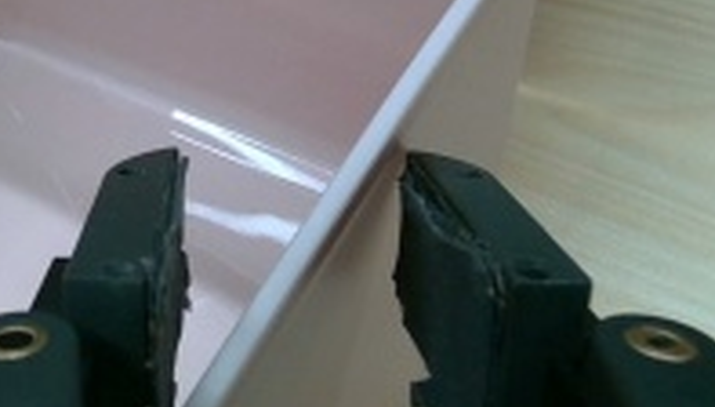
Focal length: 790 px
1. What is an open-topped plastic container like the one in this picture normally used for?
Storing or holding things
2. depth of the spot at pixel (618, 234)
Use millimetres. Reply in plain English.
Depth: 234 mm.
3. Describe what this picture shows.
Two dark gripper fingers are positioned on either side of the rim of a pale, glossy container.
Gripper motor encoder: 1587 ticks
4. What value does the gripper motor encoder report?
The gripper motor encoder reports 1587 ticks.
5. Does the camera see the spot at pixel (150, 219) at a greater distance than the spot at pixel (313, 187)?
No.
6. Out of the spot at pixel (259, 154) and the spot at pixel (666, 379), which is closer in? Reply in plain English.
the spot at pixel (666, 379)
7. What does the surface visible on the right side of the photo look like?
Light wood grain
